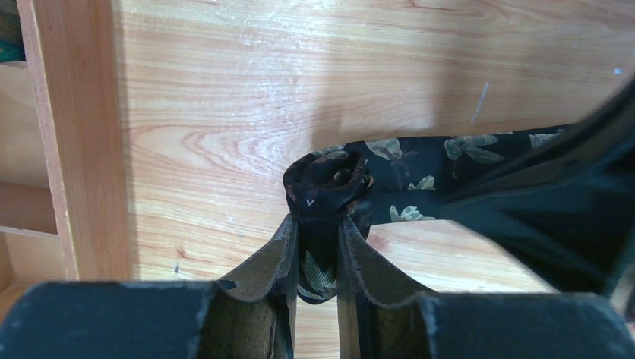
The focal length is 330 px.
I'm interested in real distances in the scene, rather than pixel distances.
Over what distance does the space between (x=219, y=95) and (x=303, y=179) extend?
8.1cm

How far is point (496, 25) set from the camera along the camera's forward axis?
0.17 metres

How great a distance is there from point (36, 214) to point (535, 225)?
251 mm

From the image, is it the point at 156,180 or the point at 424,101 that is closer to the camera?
the point at 424,101

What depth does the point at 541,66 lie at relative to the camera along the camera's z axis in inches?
6.74

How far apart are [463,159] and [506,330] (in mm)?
162

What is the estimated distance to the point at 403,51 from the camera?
17.3 centimetres

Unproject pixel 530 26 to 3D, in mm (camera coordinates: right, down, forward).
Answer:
(109, -78, 165)

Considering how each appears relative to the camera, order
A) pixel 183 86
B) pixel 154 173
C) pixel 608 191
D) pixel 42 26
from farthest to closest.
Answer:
pixel 154 173, pixel 183 86, pixel 42 26, pixel 608 191

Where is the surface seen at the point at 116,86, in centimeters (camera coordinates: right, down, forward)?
(-11.3, -5.2, 18.6)

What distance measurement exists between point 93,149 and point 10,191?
76 mm

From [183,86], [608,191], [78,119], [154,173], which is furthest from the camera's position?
[154,173]

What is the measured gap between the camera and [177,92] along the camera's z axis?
0.613 ft

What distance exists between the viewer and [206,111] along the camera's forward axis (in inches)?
7.47

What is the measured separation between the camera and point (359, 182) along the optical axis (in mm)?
145

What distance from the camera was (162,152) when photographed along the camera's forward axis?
20.0 cm

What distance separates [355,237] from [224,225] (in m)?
0.13

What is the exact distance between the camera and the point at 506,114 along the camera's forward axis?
18.1 centimetres

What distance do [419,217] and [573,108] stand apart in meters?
0.10

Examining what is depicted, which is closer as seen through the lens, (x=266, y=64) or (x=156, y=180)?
(x=266, y=64)

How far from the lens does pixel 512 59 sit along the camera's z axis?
6.73 inches

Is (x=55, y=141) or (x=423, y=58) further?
(x=423, y=58)

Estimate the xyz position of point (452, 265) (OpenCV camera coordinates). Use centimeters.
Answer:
(9.1, 5.8, 21.8)
